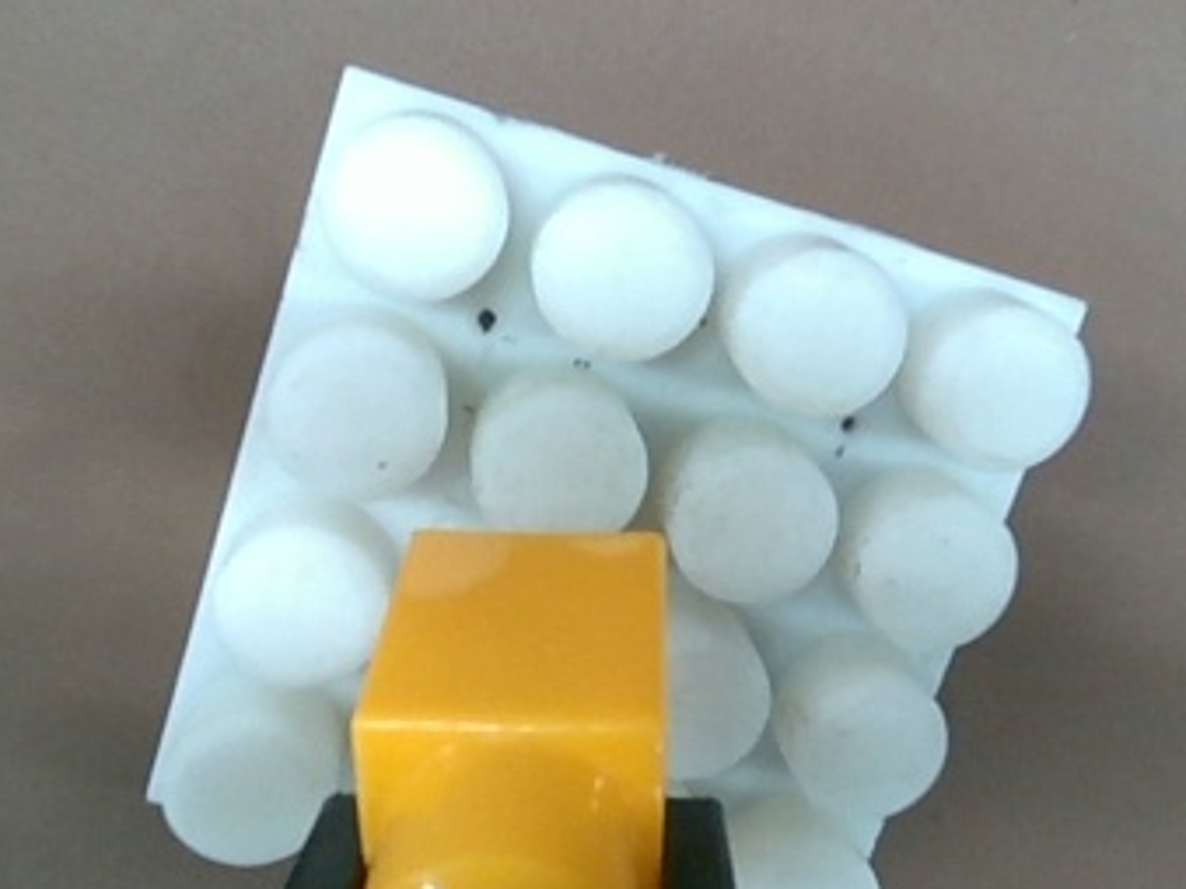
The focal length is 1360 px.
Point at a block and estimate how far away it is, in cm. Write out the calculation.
Position in the image: (512, 827)
Endpoints: (365, 861), (662, 861)
Apparent span = 662 - 365 = 297 px
Physical span ~ 2.9 cm
Distance from the camera = focal length * physical span / apparent span = 1360 * 2.9 / 297 = 13.3 cm
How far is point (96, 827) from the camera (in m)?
0.23
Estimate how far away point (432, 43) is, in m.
0.21
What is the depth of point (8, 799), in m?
0.23
